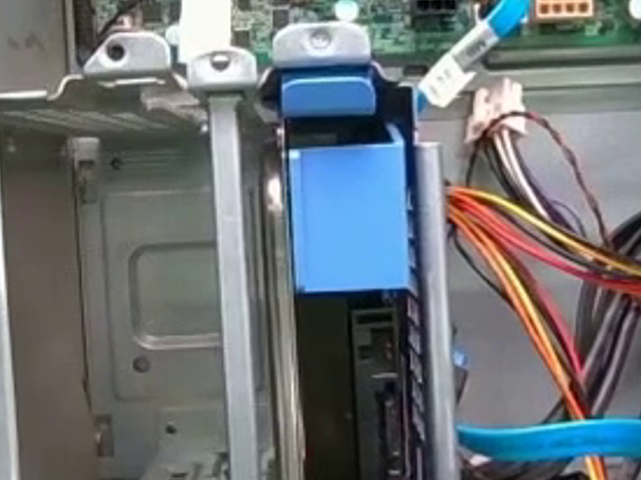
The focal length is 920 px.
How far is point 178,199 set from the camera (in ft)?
1.04

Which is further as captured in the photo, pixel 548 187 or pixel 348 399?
pixel 548 187

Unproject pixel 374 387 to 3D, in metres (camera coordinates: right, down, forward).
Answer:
(0.010, 0.027, 0.172)

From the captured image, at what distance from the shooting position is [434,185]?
0.17m

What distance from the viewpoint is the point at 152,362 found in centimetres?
32.1

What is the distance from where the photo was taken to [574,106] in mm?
315

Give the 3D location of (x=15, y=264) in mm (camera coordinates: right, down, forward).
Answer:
(-80, 6, 244)

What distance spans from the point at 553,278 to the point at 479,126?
0.06 metres

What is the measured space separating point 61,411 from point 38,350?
2.7cm

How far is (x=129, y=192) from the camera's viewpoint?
1.038 feet

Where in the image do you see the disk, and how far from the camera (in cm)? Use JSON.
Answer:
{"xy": [362, 397], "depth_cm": 17.2}

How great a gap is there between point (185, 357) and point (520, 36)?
0.518ft

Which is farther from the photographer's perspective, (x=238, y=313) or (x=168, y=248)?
(x=168, y=248)

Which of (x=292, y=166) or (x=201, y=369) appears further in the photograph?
(x=201, y=369)

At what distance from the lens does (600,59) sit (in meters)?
0.31

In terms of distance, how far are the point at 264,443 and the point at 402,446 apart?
2.6 cm

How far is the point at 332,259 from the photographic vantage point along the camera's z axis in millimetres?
165

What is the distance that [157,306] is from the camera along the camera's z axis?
320mm
